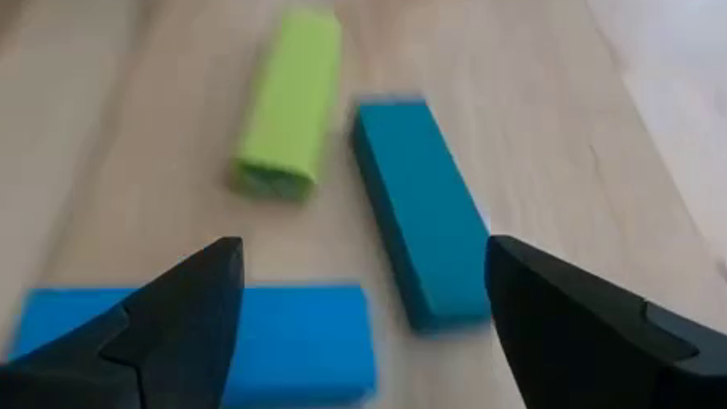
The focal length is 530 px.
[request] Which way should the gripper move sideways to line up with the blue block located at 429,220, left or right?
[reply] Right.
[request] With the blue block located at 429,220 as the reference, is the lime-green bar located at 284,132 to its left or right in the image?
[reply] Left.
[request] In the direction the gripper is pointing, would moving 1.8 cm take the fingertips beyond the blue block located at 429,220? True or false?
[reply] False.
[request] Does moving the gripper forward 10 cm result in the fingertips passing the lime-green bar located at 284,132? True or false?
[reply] True.
